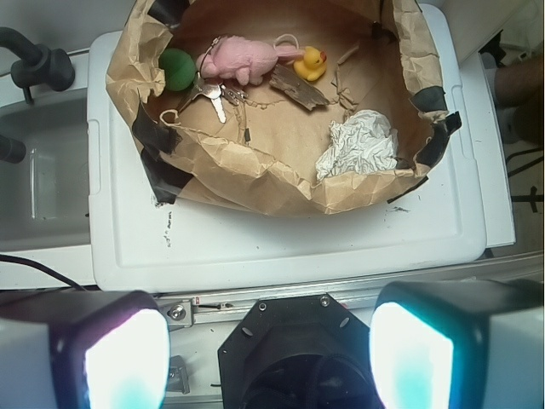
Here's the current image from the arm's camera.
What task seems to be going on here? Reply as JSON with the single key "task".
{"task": "picking small items out of a paper bag or putting them into it"}
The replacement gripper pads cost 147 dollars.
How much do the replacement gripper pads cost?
The replacement gripper pads cost 147 dollars.
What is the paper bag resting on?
It is resting on a white plastic surface that looks like a lid or tray, next to a sink.
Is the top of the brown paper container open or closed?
Open
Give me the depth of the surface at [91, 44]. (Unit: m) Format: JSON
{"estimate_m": 0.311}
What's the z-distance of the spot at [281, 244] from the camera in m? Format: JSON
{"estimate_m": 0.282}
